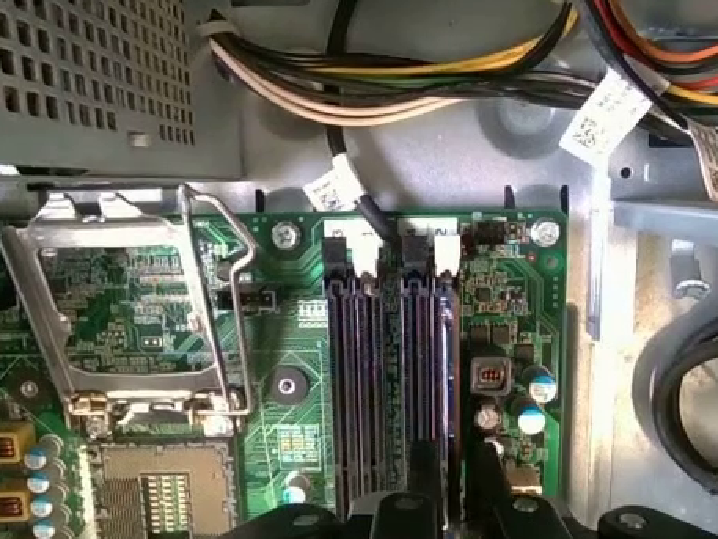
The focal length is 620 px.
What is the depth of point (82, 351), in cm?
17.6
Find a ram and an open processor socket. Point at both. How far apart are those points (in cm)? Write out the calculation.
Ram: at (453, 428), depth: about 16.4 cm
Open processor socket: at (151, 497), depth: about 18.5 cm
Offset in the image plane: about 9.3 cm
Depth offset = 18.5 - 16.4 = 2.1 cm
Straight-line distance = sqrt(offset in the image plane^2 + depth offset^2) = sqrt(9.3^2 + 2.1^2) = 9.5 cm
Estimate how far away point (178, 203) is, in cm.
14.6
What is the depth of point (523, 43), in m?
0.174
